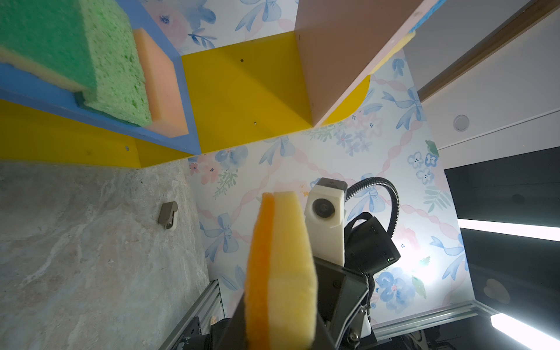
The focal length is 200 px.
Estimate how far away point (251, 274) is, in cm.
7.0
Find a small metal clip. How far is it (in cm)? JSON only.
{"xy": [168, 215], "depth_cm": 46.9}
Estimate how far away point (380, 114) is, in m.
0.787
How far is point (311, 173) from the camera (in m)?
0.771
